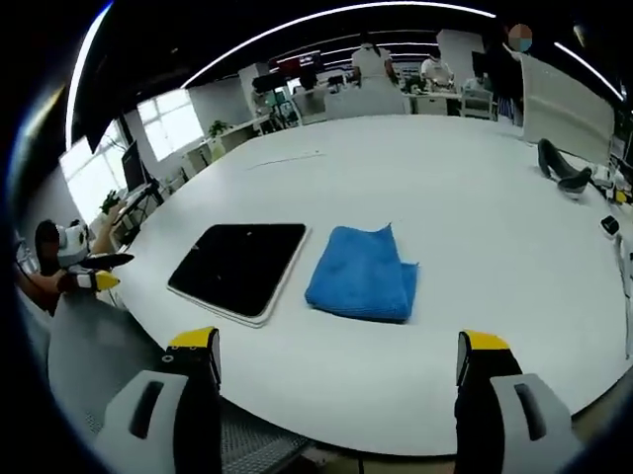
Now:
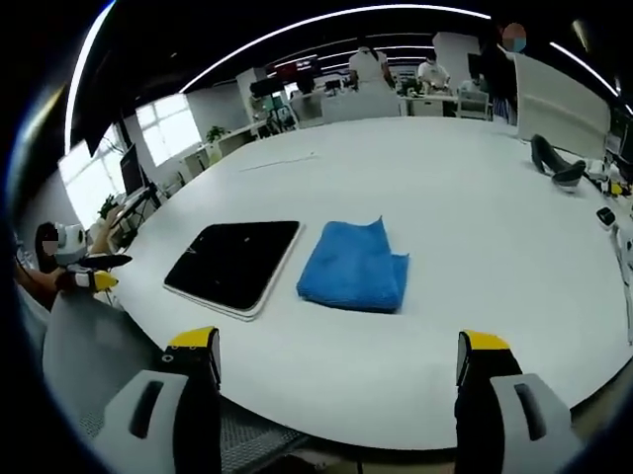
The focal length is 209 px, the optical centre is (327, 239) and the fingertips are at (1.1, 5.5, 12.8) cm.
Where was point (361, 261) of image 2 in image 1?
[370, 268]
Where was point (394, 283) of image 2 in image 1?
[403, 294]
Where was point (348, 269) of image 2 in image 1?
[357, 276]
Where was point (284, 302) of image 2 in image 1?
[292, 310]
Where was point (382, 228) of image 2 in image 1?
[390, 235]
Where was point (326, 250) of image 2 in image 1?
[335, 256]
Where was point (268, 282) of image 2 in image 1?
[275, 289]
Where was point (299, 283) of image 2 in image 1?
[307, 291]
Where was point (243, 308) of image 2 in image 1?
[251, 315]
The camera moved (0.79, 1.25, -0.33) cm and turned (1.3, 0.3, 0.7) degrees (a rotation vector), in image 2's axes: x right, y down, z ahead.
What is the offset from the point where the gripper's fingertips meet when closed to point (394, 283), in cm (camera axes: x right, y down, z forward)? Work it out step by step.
In image 1: (403, 294)
Lens distortion: too large to triangulate
Depth ≈ 18.2 cm
Right of the camera ≈ 6.1 cm
Down from the camera ≈ 4.1 cm
Offset = (right, down, depth) − fingertips = (6.1, 4.1, 18.2) − (1.1, 5.5, 12.8) = (5.0, -1.4, 5.4) cm
If I closed now, would that point be between the fingertips? no
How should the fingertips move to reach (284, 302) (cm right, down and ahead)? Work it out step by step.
In image 1: (292, 310)
Lens distortion: small
Corrected for the turn = (292, 310) rotated by (-1.3, -0.3, -0.7) degrees = (291, 316)
Parallax in y = 316 − 302 = 14 px
Pixels from centre = 316 − 239 = 77 px
Depth = (focal length × move down − pixels from centre × move ahead) / parallax = (209 × 1.25 − 77 × (-0.33)) / 14 = (261.25 − (-25.41)) / 14 = 286.66 / 14 = 20.5 cm
Right of the camera ≈ -4.4 cm
Down from the camera ≈ 6.5 cm
Offset = (right, down, depth) − fingertips = (-4.4, 6.5, 20.5) − (1.1, 5.5, 12.8) = (-5.5, 1.0, 7.7) cm
If I closed now, would that point be between the fingertips? no
